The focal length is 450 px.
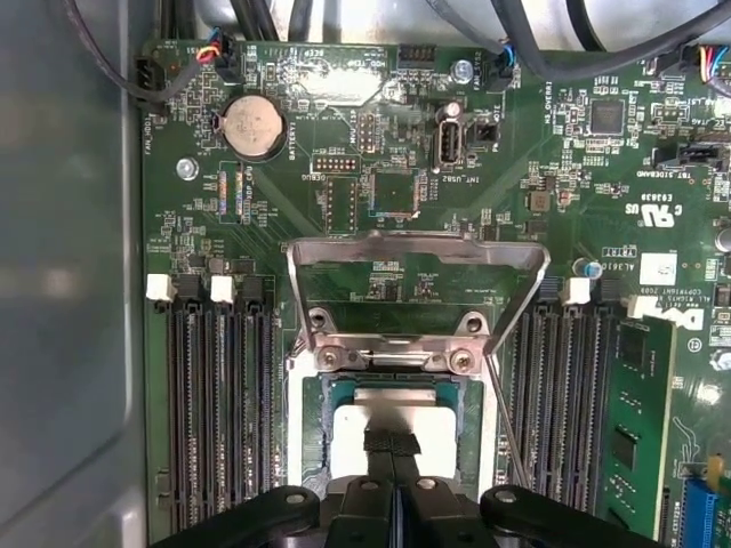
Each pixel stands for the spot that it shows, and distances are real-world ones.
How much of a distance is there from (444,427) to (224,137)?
0.126 meters

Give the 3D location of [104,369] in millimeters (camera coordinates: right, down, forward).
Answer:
(-84, 29, 144)

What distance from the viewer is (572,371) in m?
0.163

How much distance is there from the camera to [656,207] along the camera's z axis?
0.531ft

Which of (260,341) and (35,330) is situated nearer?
(35,330)

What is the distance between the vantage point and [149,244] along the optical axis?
0.162 meters

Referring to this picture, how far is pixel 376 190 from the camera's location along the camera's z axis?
0.161 metres

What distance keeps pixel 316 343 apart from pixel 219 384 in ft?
0.129

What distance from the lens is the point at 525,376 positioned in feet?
0.539

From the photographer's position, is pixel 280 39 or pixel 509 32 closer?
pixel 509 32

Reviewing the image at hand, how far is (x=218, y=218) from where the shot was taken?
161 millimetres

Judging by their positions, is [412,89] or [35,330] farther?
[412,89]

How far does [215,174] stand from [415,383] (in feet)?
0.337

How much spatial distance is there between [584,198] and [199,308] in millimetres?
141

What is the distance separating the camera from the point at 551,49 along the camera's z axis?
6.66 inches

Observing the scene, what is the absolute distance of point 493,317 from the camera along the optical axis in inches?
6.49

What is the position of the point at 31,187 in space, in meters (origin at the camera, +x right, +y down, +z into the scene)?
(-0.082, -0.023, 0.110)

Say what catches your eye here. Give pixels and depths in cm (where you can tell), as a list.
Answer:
- metal load plate (416, 246)
- thin lever (509, 434): 16.7 cm
- motherboard (286, 172): 16.0 cm
- cpu (388, 409): 15.8 cm
- socket (331, 402): 16.1 cm
